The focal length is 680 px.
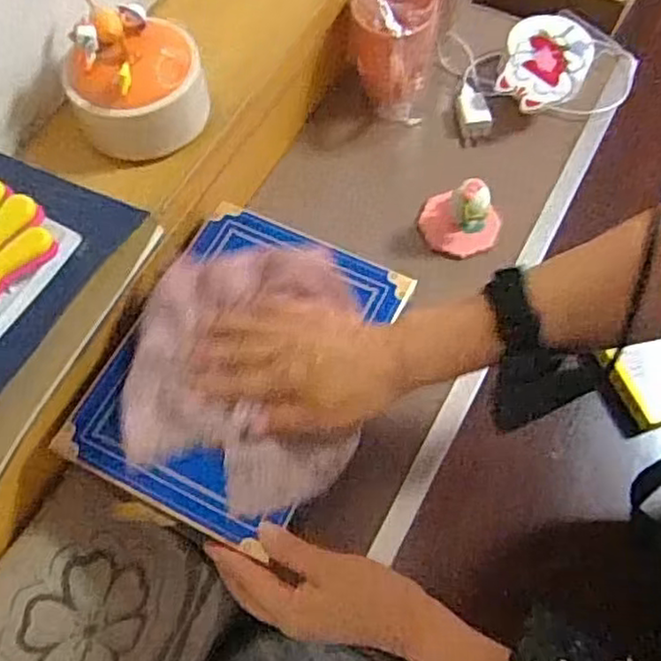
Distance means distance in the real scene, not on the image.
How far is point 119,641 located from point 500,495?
39.3cm

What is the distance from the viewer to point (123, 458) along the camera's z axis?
52.0cm

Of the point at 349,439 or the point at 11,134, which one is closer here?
the point at 349,439

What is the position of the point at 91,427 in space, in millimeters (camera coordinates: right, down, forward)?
(-190, 77, 534)

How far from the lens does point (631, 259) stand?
0.445 metres

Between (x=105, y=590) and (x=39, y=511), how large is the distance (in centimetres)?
8.9

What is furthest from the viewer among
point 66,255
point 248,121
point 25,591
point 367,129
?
point 367,129

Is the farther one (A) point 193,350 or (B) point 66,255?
(A) point 193,350

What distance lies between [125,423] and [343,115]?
1.433ft

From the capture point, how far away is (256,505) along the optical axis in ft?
1.642

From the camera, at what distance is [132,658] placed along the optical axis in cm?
60.5

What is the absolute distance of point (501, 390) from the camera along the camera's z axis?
46.2 centimetres

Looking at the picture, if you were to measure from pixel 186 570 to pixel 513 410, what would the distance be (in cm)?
35.9

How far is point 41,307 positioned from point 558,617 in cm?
54.3

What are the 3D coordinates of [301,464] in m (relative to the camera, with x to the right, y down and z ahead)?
(-0.022, 0.102, 0.514)

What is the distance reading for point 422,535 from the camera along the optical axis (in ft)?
2.250

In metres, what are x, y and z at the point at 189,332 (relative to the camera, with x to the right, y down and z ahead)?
(-0.118, 0.002, 0.567)

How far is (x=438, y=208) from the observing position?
0.726m

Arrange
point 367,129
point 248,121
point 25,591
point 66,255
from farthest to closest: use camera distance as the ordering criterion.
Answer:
point 367,129
point 248,121
point 25,591
point 66,255

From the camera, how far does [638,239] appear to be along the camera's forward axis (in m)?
0.446

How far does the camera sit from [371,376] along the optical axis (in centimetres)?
49.5

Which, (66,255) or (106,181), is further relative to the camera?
(106,181)
